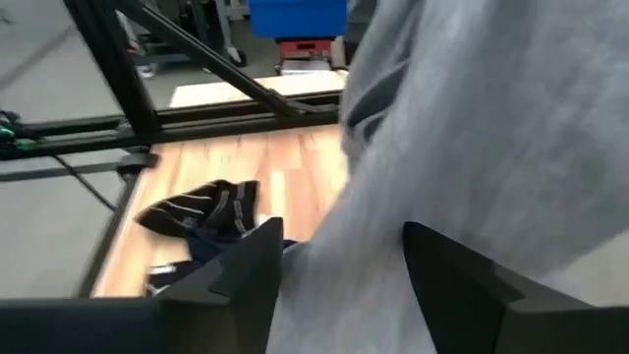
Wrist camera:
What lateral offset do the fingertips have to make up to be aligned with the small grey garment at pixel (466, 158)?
right: 1.6 inches
